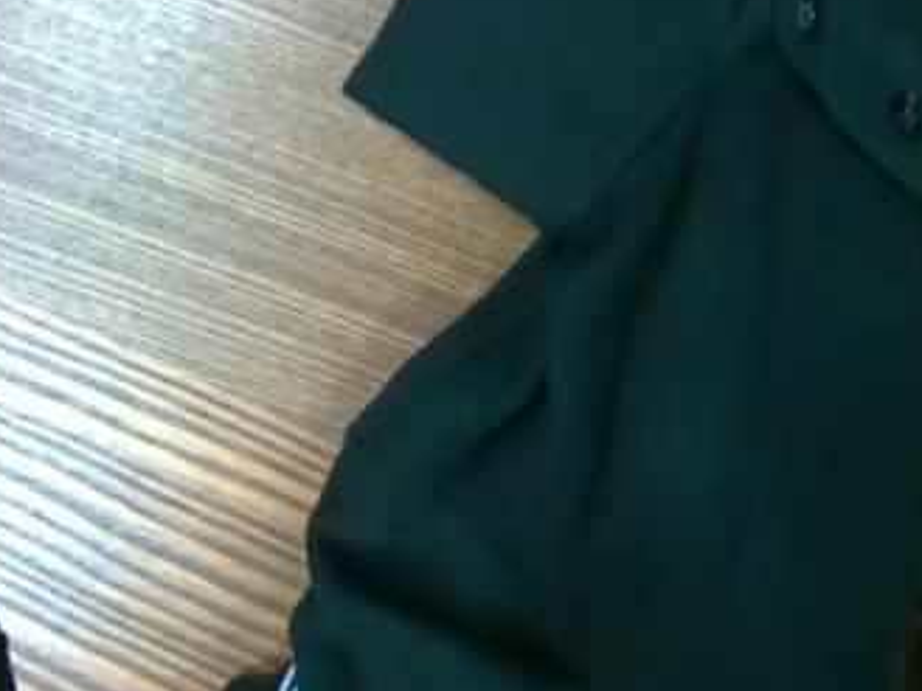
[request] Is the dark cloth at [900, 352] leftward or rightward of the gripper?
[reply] Going by the photo, right.
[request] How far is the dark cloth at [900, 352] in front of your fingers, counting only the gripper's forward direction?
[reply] 147 mm more.
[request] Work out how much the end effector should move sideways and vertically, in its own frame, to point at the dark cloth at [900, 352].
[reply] Shift 120 mm right and 41 mm down.
